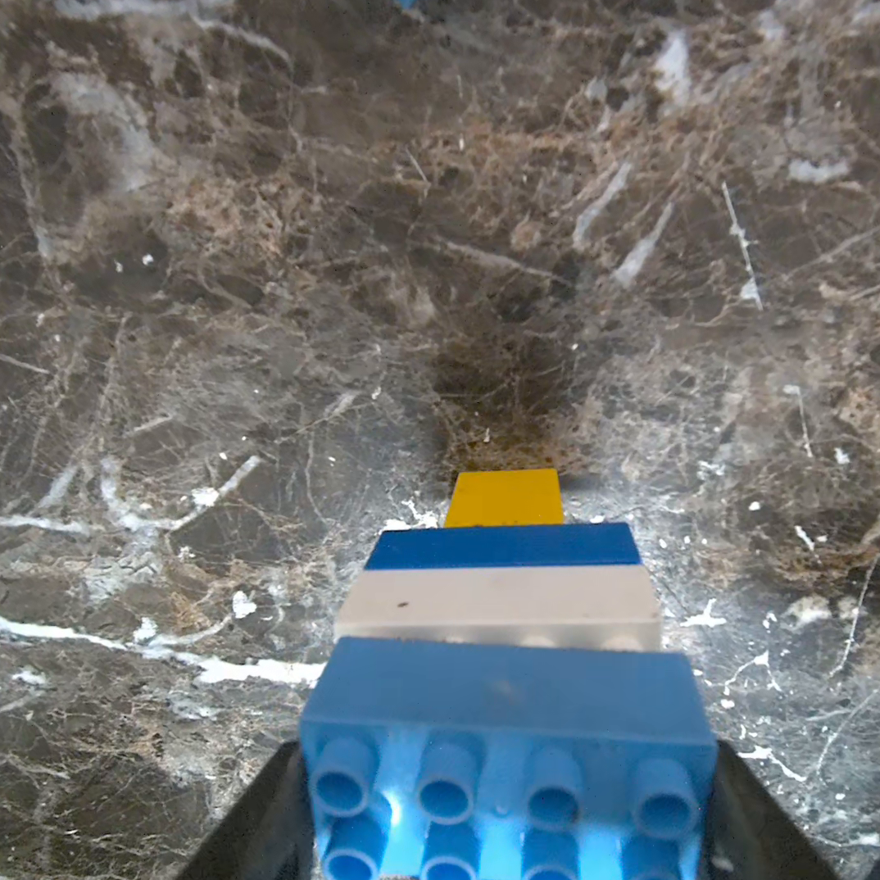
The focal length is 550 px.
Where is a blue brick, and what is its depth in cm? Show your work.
Pixel: (520, 768)
Endpoints: (307, 767), (709, 787)
Span in pixels = √((709 - 307)² + (787 - 767)²) = 402 px
Real span ≈ 6.0 cm
Distance from the camera = focal length · real span / span in pixels = 550 · 6.0 / 402 = 8.2 cm
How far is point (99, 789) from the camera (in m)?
0.23
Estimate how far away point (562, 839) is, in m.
0.08
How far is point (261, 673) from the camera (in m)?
0.21
